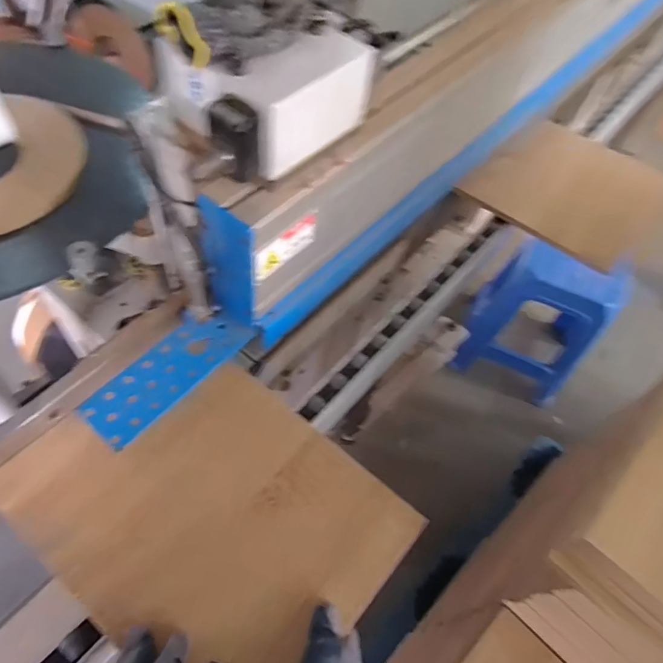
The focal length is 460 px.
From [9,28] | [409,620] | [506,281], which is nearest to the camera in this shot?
[409,620]

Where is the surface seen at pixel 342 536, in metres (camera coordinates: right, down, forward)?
(0.012, 0.237, 0.514)

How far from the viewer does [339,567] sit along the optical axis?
49.7 cm

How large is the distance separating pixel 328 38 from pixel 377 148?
0.12 m

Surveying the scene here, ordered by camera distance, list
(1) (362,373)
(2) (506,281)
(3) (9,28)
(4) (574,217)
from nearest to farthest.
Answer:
(1) (362,373), (4) (574,217), (2) (506,281), (3) (9,28)

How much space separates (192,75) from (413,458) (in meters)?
1.37

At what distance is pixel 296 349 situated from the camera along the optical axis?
73.9 centimetres

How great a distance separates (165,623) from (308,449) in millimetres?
252

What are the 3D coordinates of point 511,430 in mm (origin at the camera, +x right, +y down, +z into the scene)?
(556, 316, 1477)

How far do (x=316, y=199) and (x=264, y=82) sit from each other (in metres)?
0.12

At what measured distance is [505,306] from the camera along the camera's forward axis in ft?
4.98

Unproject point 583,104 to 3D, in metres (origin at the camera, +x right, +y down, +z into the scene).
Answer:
(0.721, -0.646, 1.501)

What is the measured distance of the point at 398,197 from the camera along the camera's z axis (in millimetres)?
736

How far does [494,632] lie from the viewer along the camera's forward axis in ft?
2.20

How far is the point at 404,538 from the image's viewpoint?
20.49 inches

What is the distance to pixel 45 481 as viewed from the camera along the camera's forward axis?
50.5 cm

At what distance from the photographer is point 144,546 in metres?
0.49

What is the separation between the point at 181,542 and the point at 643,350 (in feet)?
6.65

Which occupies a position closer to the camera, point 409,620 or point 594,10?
point 594,10

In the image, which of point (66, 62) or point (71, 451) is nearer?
point (71, 451)

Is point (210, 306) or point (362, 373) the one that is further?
point (362, 373)

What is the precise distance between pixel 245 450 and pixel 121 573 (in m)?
0.19

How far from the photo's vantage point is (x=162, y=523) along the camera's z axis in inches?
19.82
